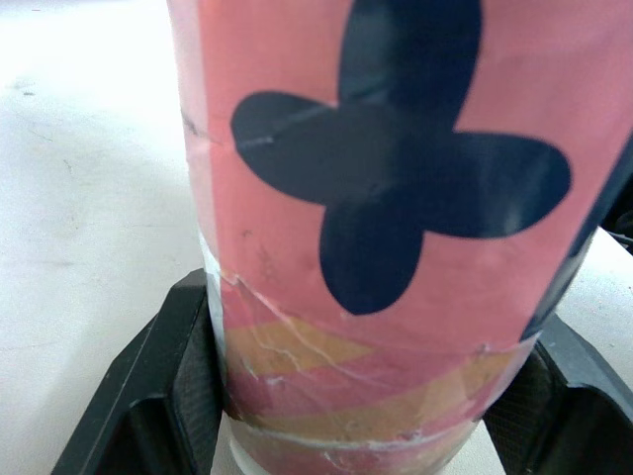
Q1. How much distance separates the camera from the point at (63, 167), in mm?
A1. 161

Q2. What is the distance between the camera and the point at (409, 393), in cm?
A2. 5.5

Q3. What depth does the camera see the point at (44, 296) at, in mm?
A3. 115

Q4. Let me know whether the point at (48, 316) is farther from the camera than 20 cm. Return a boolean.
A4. false

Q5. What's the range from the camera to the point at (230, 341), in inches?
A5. 2.4

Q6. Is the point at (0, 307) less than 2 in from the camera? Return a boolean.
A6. false

